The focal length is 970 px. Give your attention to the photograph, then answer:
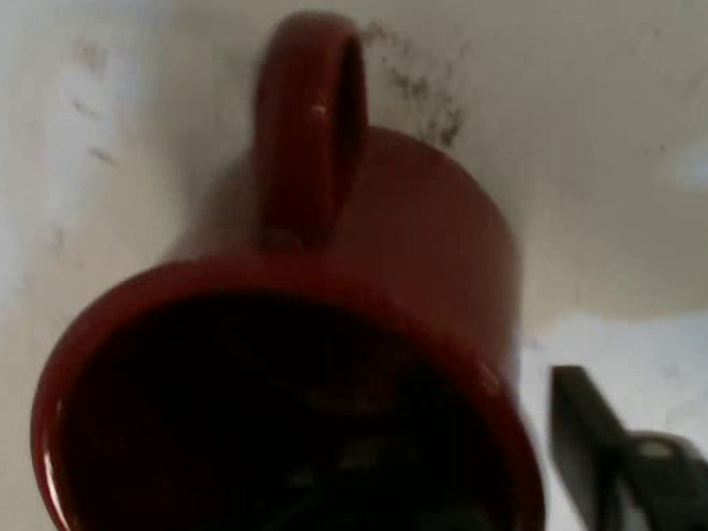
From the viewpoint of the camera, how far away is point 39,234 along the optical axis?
0.897 feet

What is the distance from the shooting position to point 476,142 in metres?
0.239

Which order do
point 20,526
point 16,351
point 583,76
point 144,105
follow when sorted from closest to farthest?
point 583,76 → point 144,105 → point 16,351 → point 20,526

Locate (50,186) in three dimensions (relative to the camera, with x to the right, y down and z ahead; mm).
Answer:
(-83, -22, 265)

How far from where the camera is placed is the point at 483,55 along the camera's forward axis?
0.750 feet

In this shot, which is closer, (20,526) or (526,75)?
(526,75)

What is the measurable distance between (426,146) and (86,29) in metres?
0.090

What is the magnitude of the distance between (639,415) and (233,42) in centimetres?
14.5

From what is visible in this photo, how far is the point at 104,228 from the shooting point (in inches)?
10.59

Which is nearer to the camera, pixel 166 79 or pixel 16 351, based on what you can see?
pixel 166 79

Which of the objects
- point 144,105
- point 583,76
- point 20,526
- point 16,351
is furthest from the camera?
point 20,526

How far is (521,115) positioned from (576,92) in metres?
0.013

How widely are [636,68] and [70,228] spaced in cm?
15.4

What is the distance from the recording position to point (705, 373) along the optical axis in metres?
0.257

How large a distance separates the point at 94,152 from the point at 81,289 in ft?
0.145

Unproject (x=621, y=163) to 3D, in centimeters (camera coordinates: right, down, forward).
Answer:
(6.3, -2.4, 23.5)

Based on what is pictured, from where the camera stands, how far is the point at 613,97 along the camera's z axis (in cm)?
22.8

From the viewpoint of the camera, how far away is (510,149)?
238mm

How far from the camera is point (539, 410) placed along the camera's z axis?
0.270 metres

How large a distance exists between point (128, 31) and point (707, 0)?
0.442 ft

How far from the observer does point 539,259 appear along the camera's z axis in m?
0.250

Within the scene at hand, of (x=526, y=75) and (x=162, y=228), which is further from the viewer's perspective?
(x=162, y=228)

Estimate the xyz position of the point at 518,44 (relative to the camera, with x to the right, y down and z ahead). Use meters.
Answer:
(0.038, -0.051, 0.226)
